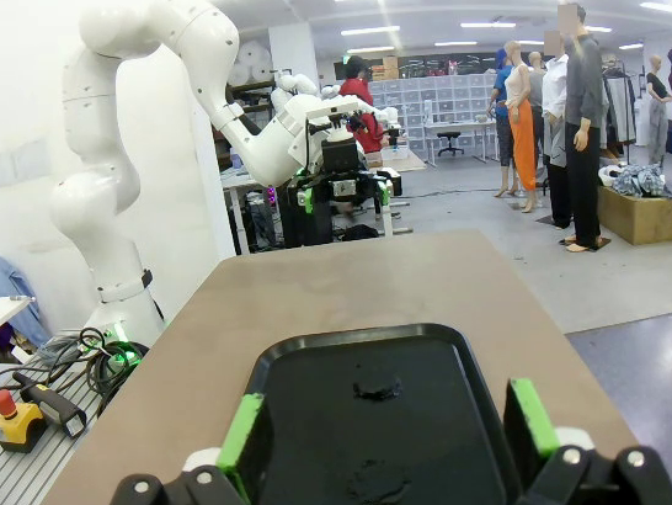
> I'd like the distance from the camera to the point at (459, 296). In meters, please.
0.64
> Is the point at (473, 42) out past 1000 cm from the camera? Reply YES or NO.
NO
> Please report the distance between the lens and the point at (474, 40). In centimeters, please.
532
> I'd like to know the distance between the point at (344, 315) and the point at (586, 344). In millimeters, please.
1757
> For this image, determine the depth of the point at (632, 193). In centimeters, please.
309
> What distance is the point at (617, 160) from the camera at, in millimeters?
3830
